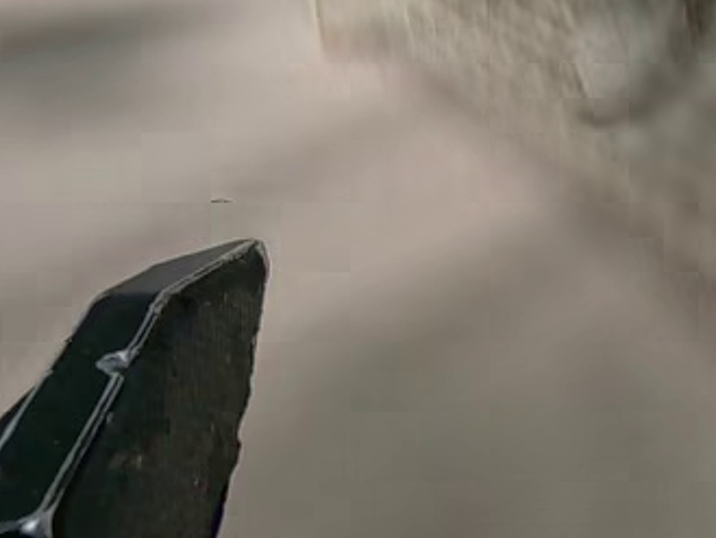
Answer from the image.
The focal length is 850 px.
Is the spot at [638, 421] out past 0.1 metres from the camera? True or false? true
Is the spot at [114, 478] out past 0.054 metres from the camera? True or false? true
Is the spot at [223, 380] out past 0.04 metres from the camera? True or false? true
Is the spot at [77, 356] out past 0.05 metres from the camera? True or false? true
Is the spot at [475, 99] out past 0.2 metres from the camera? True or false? true
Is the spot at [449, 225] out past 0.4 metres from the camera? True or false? false
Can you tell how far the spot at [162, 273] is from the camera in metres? 0.09 metres
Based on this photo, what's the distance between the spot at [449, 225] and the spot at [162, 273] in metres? 0.16 metres
